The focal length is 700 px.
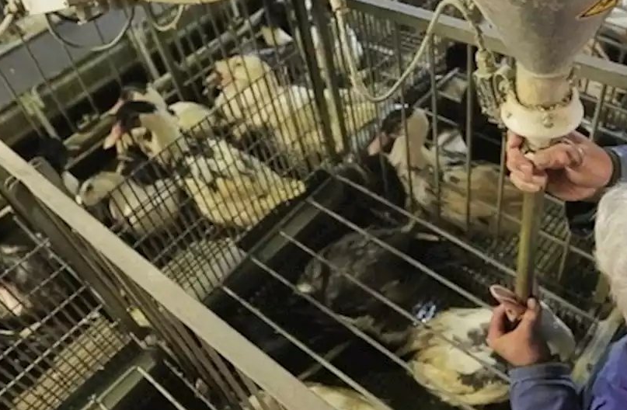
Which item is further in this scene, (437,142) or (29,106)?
(29,106)

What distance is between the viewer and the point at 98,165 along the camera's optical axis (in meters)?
2.12

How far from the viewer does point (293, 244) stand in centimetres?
175

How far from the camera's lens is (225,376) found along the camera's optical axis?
101cm

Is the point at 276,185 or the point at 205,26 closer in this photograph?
the point at 276,185

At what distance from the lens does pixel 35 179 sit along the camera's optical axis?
3.10 feet

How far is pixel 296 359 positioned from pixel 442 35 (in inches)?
30.5

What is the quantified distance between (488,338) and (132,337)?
76cm

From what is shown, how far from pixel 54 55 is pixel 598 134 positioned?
158 centimetres

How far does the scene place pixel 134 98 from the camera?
6.31 feet

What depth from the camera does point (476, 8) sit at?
2.80ft

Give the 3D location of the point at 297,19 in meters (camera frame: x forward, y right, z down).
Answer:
(1.49, -0.03, -0.39)

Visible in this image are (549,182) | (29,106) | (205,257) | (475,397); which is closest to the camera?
(549,182)

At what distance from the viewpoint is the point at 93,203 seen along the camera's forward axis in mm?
1703

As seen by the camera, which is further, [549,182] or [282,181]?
[282,181]

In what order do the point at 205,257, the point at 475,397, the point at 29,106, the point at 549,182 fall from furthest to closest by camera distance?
the point at 29,106 → the point at 205,257 → the point at 475,397 → the point at 549,182

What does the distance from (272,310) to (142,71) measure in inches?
43.6

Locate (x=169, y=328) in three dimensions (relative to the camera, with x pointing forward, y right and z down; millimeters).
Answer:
(1120, -226, 196)

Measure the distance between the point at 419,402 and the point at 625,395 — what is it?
0.71 meters

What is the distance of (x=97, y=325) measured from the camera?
1.51 m

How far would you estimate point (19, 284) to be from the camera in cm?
155

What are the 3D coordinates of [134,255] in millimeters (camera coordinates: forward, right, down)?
(814, -204, 58)

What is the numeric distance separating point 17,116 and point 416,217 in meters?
1.24
